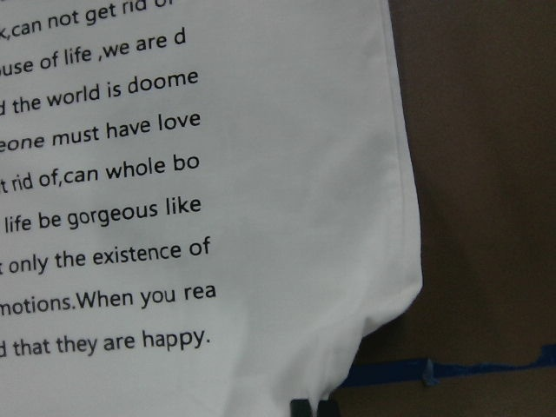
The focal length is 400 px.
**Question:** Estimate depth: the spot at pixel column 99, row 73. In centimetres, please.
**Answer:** 21.8 cm

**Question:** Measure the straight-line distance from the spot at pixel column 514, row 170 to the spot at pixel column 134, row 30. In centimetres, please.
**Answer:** 20.7 cm

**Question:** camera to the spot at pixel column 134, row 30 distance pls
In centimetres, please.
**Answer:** 21.7 cm

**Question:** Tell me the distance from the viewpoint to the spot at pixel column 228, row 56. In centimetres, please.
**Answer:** 21.0 cm

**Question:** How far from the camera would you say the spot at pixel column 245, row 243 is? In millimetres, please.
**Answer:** 203 mm

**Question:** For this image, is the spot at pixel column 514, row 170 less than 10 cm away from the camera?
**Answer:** no

